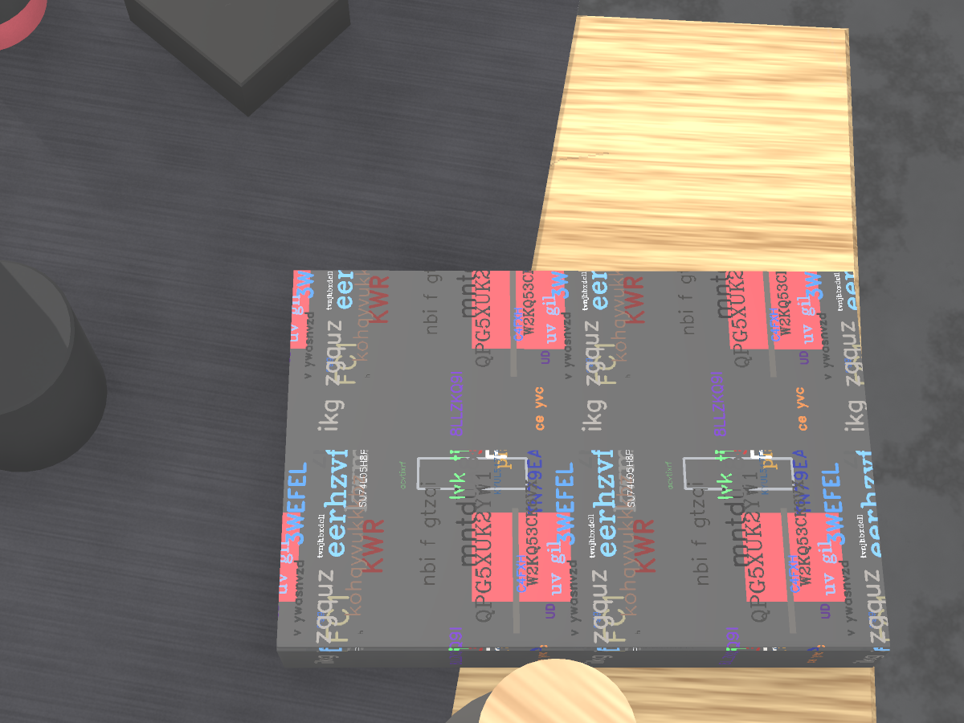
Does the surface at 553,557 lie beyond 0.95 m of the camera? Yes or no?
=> No.
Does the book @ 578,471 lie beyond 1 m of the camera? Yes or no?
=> No.
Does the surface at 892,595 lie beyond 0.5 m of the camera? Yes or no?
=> Yes.
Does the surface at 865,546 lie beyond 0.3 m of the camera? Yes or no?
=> Yes.
